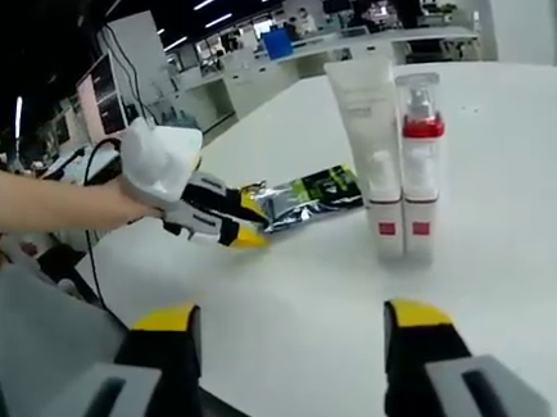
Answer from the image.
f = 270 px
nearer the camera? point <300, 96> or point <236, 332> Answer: Point <236, 332>.
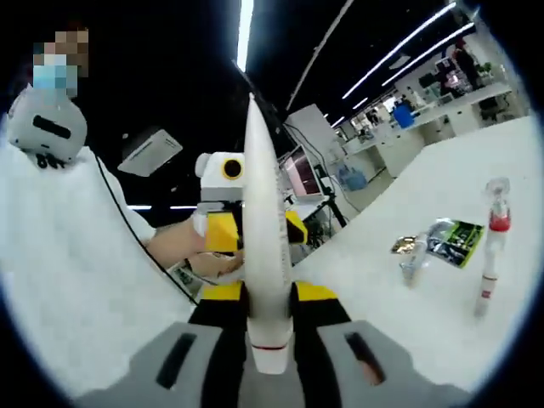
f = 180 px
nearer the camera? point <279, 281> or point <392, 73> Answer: Point <279, 281>.
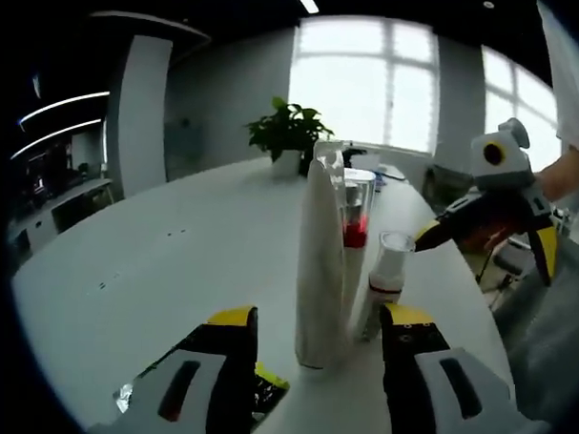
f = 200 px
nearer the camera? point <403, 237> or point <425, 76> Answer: Point <403, 237>.
